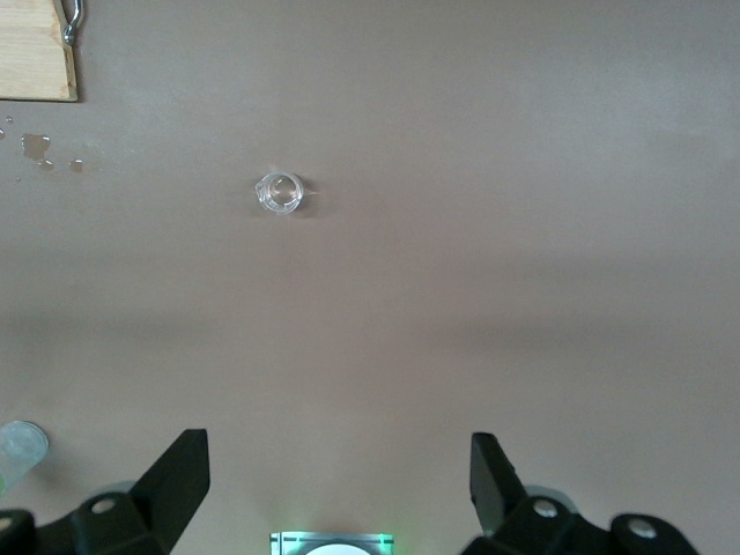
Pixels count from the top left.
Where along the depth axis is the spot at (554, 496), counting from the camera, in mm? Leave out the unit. 700
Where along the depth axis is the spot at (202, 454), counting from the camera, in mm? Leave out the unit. 149
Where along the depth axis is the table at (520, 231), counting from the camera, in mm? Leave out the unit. 588
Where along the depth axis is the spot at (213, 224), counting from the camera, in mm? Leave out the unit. 578
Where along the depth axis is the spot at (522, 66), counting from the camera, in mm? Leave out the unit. 534
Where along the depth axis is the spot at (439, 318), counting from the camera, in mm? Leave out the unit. 618
